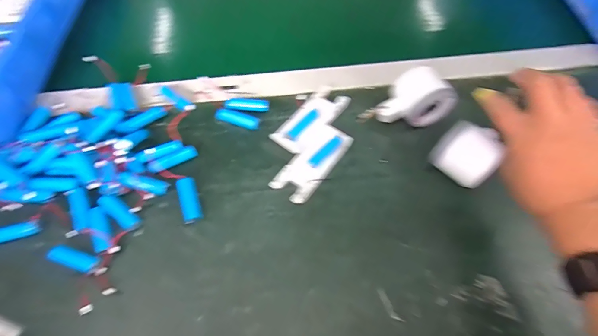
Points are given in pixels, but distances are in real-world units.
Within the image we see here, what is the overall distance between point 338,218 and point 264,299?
0.11m

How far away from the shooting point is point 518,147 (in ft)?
0.97

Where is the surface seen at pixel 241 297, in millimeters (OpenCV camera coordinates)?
(-55, 126, 309)

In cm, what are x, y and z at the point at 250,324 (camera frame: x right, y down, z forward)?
(-4.6, 14.7, 30.0)

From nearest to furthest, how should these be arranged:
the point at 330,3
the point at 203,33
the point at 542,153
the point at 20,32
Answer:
the point at 542,153
the point at 20,32
the point at 203,33
the point at 330,3

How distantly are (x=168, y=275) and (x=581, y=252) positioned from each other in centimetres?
35.3

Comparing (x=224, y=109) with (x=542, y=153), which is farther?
(x=224, y=109)

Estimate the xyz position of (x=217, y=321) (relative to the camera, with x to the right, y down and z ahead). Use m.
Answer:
(-0.077, 0.144, 0.300)

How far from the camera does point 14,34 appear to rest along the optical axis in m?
0.38

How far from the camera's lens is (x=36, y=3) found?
0.39m

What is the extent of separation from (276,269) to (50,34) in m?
0.44

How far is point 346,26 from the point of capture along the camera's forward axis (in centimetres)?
86.8

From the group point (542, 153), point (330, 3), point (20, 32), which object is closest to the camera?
point (542, 153)

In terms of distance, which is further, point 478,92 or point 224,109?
point 224,109

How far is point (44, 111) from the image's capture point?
394 millimetres

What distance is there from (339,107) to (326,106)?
17mm

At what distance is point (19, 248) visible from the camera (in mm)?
329

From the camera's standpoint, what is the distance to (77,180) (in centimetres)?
35.2

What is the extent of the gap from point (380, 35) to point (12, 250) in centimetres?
88.8

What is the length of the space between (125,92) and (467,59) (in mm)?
476

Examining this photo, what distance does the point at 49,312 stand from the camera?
0.30m

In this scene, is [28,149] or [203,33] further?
[203,33]

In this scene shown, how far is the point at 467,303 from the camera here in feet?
1.01
